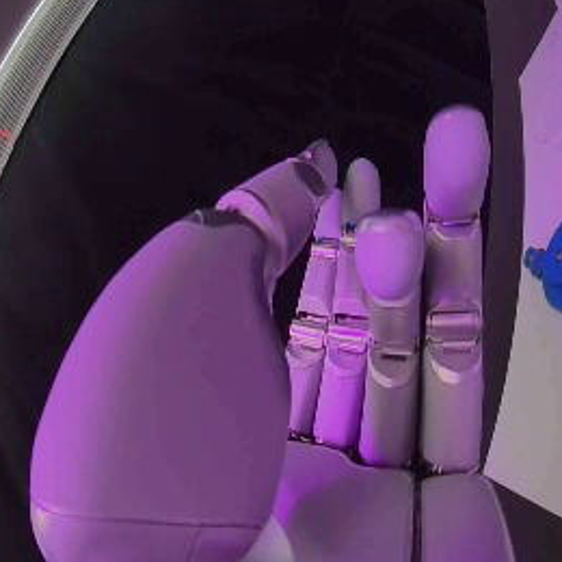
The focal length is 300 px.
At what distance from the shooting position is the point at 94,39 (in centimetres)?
98.4

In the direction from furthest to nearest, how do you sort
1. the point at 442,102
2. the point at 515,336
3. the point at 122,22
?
1. the point at 122,22
2. the point at 442,102
3. the point at 515,336

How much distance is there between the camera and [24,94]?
36.94 inches

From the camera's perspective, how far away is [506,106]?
30.9 cm

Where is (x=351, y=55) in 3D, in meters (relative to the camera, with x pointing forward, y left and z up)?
(0.728, -0.206, 0.506)

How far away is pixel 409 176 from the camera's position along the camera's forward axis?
0.634 metres

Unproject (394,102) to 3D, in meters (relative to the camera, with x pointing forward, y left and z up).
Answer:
(0.679, -0.297, 0.364)

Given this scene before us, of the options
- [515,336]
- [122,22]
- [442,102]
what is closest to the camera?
[515,336]

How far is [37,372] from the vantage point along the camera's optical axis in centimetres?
68.7

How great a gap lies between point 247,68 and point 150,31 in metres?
0.500

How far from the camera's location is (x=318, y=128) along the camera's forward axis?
2.288 feet

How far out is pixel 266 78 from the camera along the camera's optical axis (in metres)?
0.755

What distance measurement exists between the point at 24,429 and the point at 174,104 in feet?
3.085

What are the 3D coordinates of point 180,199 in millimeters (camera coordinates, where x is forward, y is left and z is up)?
(721, 258, 168)

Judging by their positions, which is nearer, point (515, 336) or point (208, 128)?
point (515, 336)

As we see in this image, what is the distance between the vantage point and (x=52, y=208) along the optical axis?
0.805 m

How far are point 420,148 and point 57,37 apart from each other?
5.305 ft

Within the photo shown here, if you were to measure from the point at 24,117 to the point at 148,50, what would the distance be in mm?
717

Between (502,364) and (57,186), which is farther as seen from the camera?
(57,186)

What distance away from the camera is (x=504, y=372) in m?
0.257

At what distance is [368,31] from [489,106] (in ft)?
1.266

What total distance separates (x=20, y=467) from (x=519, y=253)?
4.065 ft
